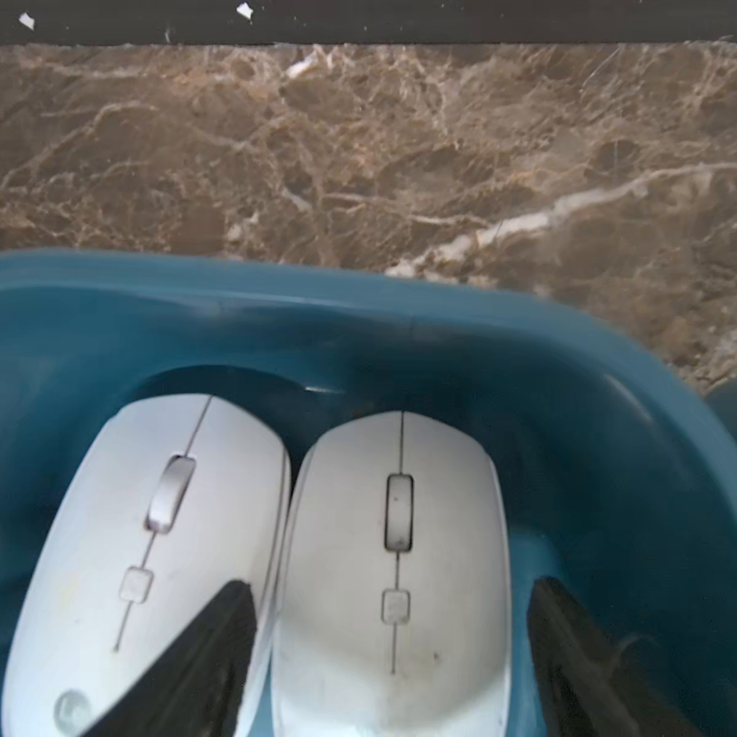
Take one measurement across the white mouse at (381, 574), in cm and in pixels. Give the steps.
True size ≈ 5.5 cm
Endpoints: (280, 574), (508, 574)
Apparent size = 508 − 280 = 228 px
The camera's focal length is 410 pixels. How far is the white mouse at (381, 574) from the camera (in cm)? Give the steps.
Depth = focal length × true size / apparent size = 410 × 5.5 / 228 = 9.9 cm
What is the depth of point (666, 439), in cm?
6.9
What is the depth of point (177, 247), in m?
0.14
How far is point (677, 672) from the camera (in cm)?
7.8
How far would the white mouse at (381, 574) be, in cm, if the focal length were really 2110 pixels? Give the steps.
Depth = focal length × true size / apparent size = 2110 × 5.5 / 228 = 50.9 cm
